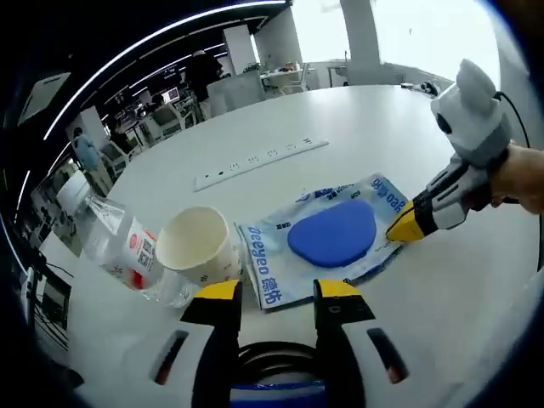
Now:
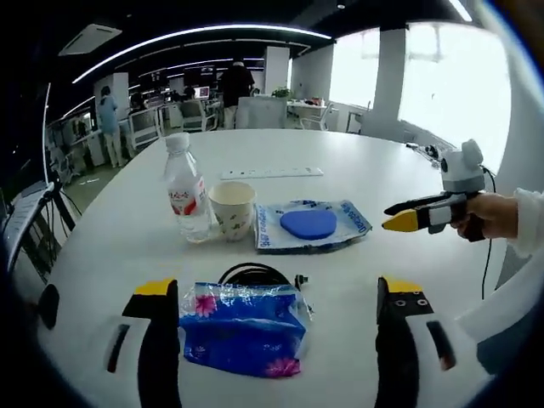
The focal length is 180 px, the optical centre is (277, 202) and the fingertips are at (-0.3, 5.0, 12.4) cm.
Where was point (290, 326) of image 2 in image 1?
out of view
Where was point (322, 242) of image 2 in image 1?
[363, 267]
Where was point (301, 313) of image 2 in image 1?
out of view
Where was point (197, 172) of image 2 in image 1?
[120, 228]
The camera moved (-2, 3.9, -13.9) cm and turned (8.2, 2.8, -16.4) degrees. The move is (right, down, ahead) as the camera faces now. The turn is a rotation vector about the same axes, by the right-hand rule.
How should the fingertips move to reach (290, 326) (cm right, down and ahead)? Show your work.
In image 1: out of view, so can't triangulate
Estimated depth: about 14.0 cm
Right of the camera: about 1.2 cm
Down from the camera: about 11.8 cm
From the fingertips = (right, down, depth) - fingertips = (1.2, 11.8, 14.0) - (-0.3, 5.0, 12.4) = (1.5, 6.8, 1.6) cm
Between the fingers? no
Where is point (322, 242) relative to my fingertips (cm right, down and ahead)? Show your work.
In image 1: (363, 267)
Lens distortion: too large to triangulate
Estimated depth: about 28.4 cm
Right of the camera: about 7.4 cm
Down from the camera: about 6.7 cm
From the fingertips = (right, down, depth) - fingertips = (7.4, 6.7, 28.4) - (-0.3, 5.0, 12.4) = (7.7, 1.7, 16.0) cm
Between the fingers? no
